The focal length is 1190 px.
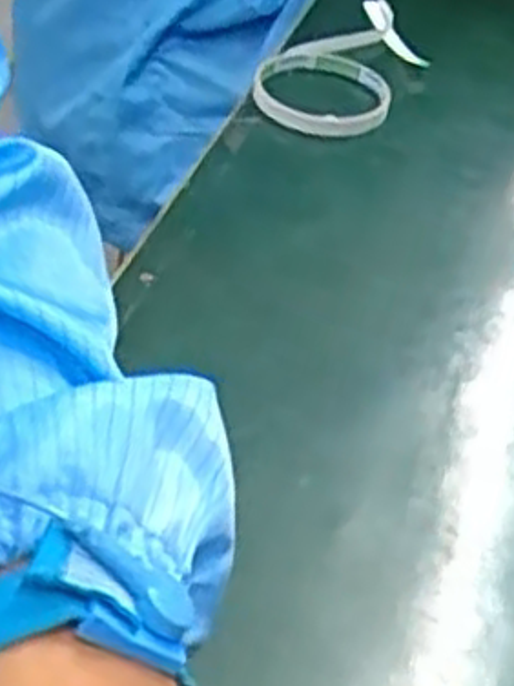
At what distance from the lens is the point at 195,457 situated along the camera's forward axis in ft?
1.11

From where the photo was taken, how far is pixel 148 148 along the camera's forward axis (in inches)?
38.96

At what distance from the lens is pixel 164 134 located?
0.98m

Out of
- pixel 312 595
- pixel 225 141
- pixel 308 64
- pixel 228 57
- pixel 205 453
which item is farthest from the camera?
pixel 228 57

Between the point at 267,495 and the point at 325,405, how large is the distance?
0.06 metres

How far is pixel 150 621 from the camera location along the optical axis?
28.8 centimetres

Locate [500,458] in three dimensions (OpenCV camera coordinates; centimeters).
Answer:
(10.0, 4.7, 48.9)

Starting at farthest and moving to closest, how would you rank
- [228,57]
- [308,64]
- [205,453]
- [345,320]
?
[228,57], [308,64], [345,320], [205,453]

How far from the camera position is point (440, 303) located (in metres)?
0.56

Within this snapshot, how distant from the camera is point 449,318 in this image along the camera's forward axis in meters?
0.56

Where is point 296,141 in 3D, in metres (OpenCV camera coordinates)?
(0.023, -0.116, 0.675)

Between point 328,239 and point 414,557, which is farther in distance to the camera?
point 328,239

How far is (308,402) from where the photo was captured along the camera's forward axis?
1.678 ft

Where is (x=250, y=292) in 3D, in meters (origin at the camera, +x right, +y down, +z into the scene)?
(-0.003, -0.024, 0.572)

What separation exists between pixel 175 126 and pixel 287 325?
1.512ft

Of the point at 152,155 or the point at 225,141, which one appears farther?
the point at 152,155

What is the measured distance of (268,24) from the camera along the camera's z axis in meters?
0.94

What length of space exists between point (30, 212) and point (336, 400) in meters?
0.19

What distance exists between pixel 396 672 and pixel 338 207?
28.9 cm

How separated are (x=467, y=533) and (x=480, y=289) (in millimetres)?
155

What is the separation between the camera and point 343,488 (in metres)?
0.47

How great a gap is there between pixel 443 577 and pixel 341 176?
278 mm

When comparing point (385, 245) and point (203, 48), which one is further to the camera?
point (203, 48)
